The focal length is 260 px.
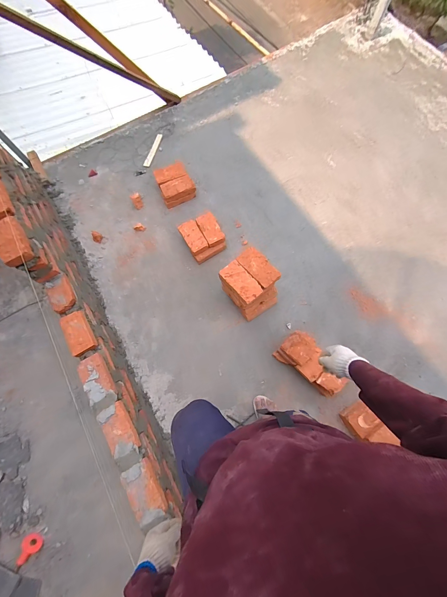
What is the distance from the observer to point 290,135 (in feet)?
5.782

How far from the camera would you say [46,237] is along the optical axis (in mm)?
1314

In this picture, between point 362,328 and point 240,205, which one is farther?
point 240,205

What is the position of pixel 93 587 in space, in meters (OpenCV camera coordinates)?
(-0.579, 1.282, 1.161)

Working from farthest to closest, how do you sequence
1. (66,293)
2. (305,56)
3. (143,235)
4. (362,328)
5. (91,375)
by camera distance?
(305,56) → (143,235) → (362,328) → (66,293) → (91,375)

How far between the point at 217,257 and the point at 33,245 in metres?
0.875

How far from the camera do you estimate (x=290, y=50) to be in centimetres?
202.2

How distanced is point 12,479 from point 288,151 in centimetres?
239.1

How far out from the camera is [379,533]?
6.42 inches

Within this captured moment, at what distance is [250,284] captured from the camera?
3.821ft

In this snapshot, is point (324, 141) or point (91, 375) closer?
point (91, 375)

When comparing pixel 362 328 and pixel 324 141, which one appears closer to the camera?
pixel 362 328

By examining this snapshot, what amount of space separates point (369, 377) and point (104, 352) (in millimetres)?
1103

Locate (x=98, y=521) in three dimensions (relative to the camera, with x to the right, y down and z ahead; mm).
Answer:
(-601, 1072, 1258)

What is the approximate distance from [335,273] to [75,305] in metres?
1.386

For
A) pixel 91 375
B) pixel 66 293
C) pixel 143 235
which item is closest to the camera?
pixel 91 375

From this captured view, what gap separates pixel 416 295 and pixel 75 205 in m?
2.106

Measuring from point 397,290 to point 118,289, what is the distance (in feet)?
5.182

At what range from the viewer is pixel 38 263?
3.645ft

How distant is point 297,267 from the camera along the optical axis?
1527mm

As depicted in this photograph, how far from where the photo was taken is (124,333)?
1.449 m

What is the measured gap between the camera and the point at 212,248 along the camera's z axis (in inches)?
58.31

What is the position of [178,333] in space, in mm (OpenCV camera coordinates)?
(-248, 191, 1426)
